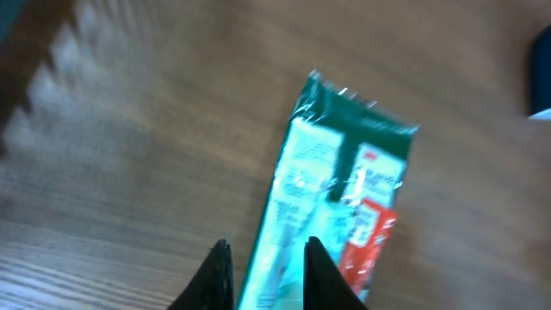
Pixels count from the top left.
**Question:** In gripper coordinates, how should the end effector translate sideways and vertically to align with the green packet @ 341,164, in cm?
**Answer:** Go 6.2 cm right and 5.2 cm down.

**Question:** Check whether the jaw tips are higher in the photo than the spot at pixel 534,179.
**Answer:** No.

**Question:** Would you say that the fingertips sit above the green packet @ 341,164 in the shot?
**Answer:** No.

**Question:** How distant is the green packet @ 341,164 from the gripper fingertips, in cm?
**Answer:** Around 18.3 cm to the green packet @ 341,164.

